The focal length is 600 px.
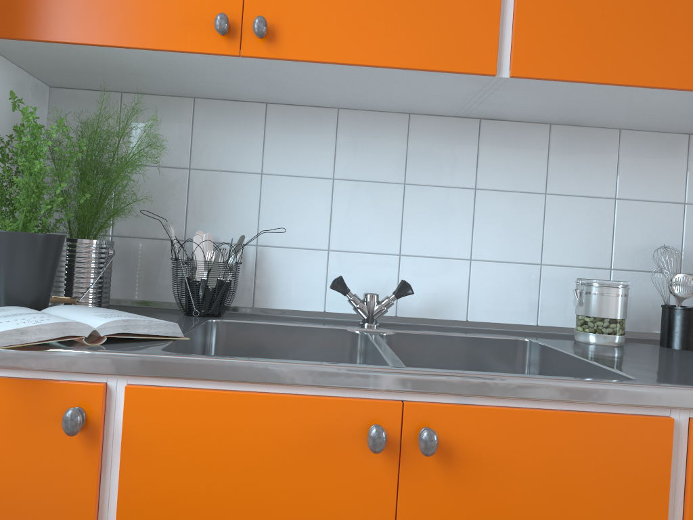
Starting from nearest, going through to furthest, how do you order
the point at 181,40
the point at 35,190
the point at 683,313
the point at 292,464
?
1. the point at 292,464
2. the point at 35,190
3. the point at 181,40
4. the point at 683,313

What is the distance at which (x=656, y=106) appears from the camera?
1359 millimetres

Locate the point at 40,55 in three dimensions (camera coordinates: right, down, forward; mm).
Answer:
(-616, -423, 1281)

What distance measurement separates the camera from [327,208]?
5.12 ft

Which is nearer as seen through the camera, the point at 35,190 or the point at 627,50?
the point at 35,190

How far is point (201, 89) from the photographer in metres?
1.47

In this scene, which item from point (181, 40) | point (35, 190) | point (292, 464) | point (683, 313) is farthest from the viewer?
point (683, 313)

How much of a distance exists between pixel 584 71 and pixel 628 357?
22.9 inches

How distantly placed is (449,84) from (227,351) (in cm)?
77

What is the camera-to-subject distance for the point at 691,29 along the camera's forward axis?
122 centimetres

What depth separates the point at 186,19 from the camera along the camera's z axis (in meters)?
1.19

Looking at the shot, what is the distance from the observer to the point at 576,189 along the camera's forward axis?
1.58 meters

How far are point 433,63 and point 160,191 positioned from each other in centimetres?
76

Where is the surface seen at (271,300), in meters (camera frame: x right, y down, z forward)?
(-0.15, 0.12, 1.56)

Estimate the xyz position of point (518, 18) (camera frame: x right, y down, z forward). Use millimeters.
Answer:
(385, -474, 1213)

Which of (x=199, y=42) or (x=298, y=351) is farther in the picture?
(x=298, y=351)

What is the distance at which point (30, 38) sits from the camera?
3.89ft

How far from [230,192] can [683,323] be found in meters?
1.13

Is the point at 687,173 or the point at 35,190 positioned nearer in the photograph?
the point at 35,190

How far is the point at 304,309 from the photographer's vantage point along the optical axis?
1558 millimetres

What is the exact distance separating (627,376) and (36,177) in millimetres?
1084

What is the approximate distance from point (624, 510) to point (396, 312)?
0.75 metres

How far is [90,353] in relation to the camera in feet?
2.88
